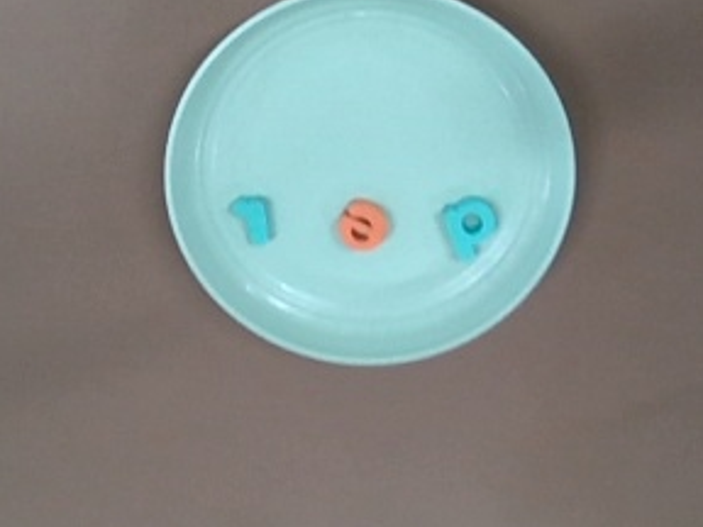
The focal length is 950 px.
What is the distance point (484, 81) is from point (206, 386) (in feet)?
0.762

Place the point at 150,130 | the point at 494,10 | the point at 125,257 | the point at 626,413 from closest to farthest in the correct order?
the point at 494,10, the point at 150,130, the point at 125,257, the point at 626,413

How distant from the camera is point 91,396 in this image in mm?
545

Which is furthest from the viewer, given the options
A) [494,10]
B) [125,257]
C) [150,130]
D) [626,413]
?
[626,413]

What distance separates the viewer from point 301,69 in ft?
1.490

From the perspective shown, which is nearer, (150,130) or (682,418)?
(150,130)

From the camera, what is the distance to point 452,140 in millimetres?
470

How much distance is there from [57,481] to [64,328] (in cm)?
10.9

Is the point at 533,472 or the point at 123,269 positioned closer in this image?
the point at 123,269

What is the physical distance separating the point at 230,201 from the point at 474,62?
141 mm

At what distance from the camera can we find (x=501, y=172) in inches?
18.70

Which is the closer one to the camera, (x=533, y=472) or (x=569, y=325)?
(x=569, y=325)

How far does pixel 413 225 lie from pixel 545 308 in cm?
8.8

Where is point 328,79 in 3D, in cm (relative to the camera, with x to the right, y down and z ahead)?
(-1.1, -8.9, 45.6)

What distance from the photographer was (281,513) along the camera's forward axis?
0.580m

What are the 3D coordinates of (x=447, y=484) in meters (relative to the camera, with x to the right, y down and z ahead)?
(0.058, 0.132, 0.568)

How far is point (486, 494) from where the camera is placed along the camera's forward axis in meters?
0.571

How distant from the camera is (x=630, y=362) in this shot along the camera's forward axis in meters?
0.527

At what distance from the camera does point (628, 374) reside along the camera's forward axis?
531 millimetres

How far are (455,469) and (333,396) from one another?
8.8 cm

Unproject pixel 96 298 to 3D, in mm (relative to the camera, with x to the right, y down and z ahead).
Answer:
(-139, 19, 517)

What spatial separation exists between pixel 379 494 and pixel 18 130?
11.57 inches

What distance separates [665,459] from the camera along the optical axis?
55.7 centimetres
